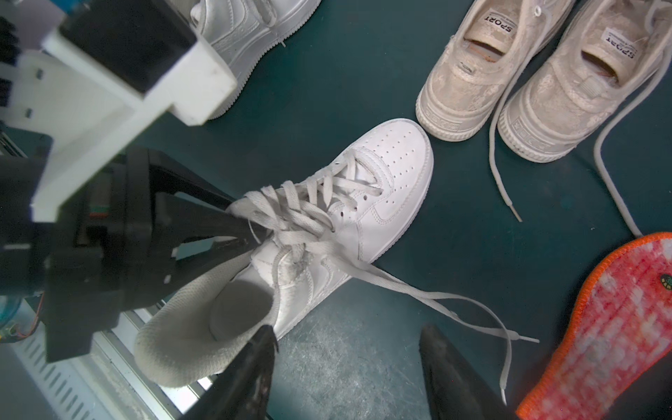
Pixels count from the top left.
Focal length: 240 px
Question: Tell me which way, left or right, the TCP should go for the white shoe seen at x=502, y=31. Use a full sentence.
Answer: Measured against the claw, the white shoe seen at x=502, y=31 lies right.

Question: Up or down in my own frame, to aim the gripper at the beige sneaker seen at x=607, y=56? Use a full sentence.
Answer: To aim directly at the beige sneaker seen at x=607, y=56, the end effector must shift, in its own frame, up.

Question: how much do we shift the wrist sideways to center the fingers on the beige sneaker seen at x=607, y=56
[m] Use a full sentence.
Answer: The horizontal offset in the image from the tool tip to the beige sneaker seen at x=607, y=56 is 0.238m right.

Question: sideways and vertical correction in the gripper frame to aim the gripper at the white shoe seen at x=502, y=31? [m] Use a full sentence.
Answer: To center the white shoe seen at x=502, y=31 on the tool axis, the gripper moves 0.159m right and 0.129m up.

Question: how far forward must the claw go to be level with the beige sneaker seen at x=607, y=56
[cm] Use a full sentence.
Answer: The fingertips would draw level with the beige sneaker seen at x=607, y=56 after a forward move of 18.3cm.

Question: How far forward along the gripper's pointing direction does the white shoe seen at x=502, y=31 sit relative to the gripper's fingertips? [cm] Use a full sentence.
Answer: Projected onto the approach axis, the distance from the fingertips to the white shoe seen at x=502, y=31 comes to 21.8cm.

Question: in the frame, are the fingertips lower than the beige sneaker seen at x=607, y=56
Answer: Yes.

